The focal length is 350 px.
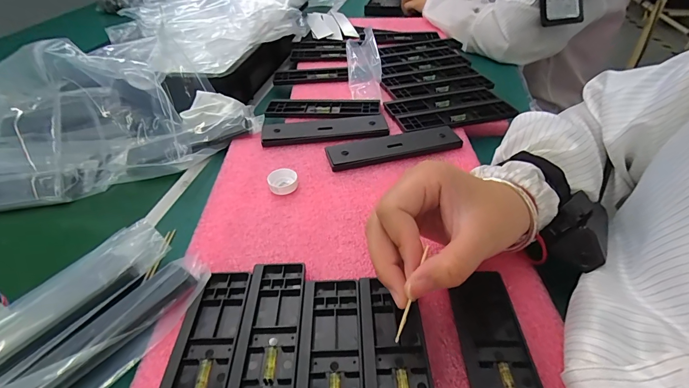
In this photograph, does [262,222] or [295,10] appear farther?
[295,10]

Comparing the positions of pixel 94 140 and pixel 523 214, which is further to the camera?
pixel 94 140

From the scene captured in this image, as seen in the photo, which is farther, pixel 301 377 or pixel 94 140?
pixel 94 140

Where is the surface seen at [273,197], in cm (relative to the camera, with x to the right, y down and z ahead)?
(-7.4, 0.3, 36.9)

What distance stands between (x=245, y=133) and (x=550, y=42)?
23.57 inches

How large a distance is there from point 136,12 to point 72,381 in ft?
2.224

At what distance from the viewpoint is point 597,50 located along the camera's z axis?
2.712 feet

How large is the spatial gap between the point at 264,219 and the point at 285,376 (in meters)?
0.152

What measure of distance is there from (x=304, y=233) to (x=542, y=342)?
204 mm

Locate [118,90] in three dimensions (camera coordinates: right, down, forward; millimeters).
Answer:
(-329, -151, 516)

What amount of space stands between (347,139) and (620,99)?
27.4 cm

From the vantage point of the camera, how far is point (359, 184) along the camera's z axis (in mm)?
381

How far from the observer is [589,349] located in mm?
208

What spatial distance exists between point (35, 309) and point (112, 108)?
33.5cm

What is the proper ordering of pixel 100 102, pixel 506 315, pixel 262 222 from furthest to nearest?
pixel 100 102 → pixel 262 222 → pixel 506 315

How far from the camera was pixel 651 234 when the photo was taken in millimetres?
255

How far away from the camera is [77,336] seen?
0.260 meters

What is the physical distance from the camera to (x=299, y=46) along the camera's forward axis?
68.3 cm

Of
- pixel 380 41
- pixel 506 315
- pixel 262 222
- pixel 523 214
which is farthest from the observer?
pixel 380 41

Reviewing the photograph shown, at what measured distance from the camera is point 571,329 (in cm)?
22.6

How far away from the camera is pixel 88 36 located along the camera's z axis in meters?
1.118

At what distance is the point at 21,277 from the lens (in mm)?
462

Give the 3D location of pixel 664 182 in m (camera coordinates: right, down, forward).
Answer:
(0.235, -0.008, 0.260)
